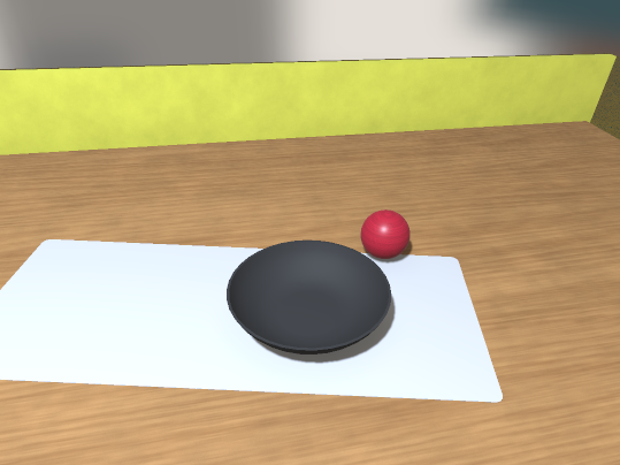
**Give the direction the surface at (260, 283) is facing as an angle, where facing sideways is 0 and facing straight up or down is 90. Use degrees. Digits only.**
52

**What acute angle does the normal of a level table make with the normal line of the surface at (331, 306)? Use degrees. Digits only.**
0

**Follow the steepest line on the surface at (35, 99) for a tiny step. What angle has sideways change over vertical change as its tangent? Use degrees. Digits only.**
0

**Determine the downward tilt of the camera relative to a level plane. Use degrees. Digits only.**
34

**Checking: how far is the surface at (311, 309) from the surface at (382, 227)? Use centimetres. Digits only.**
14.3

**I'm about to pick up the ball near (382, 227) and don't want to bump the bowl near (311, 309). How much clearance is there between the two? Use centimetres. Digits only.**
3.3

